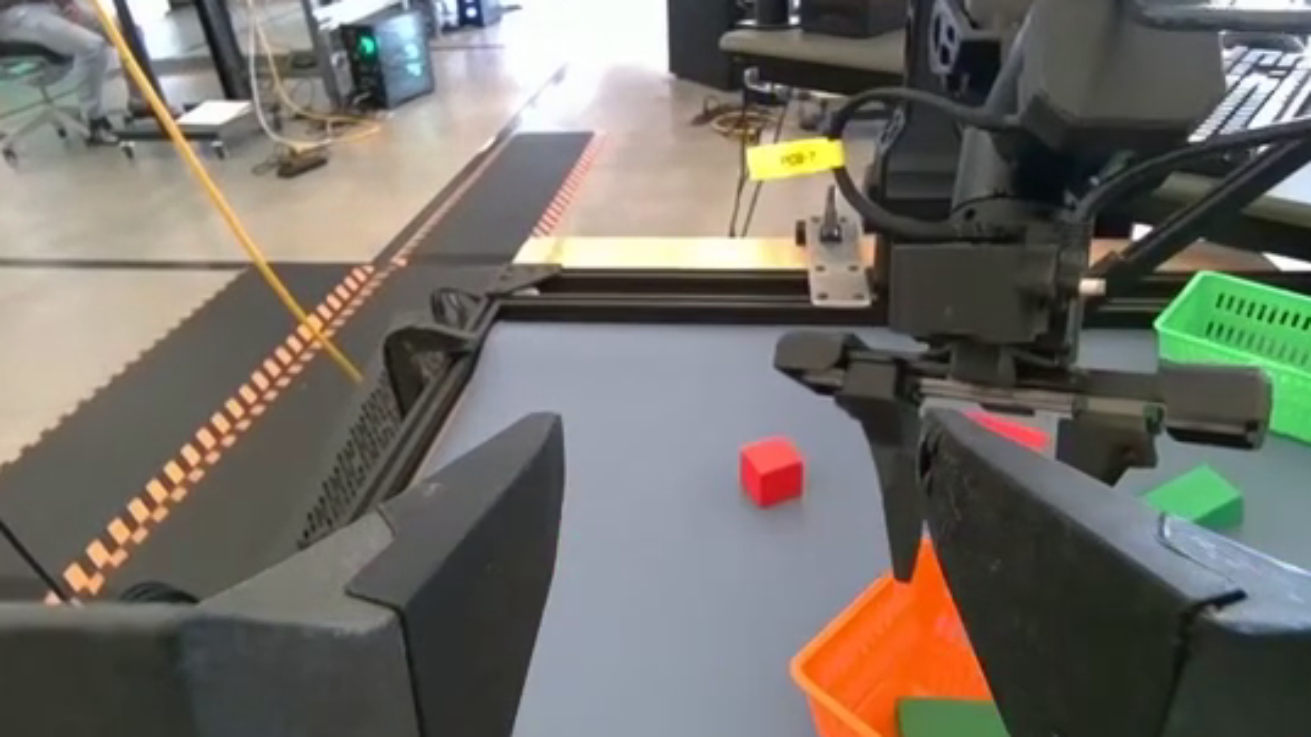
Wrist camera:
Taking the green brick at (1199, 496) as the reference point, is the red block at (770, 457) to the right or to the left in the picture? Answer: left
Hey, can you tell me if the red block at (770, 457) is narrower than 0.079 m? Answer: Yes.
